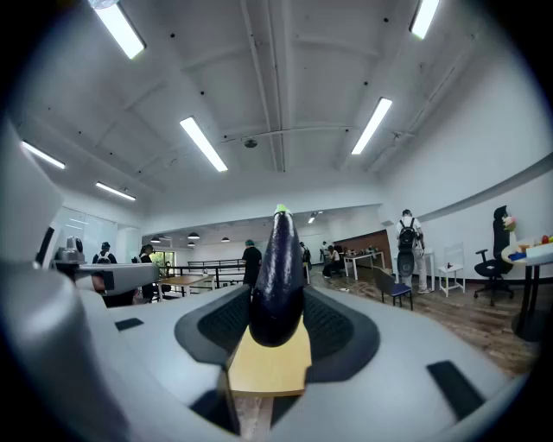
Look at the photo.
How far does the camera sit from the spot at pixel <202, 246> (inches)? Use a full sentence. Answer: The distance from the camera to the spot at pixel <202, 246> is 247 in.
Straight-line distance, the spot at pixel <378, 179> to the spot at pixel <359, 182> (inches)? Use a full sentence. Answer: The Euclidean distance from the spot at pixel <378, 179> to the spot at pixel <359, 182> measures 30 in.
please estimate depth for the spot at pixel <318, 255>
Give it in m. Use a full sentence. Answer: From the lens, the spot at pixel <318, 255> is about 6.25 m away.
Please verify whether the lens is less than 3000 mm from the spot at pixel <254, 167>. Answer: no
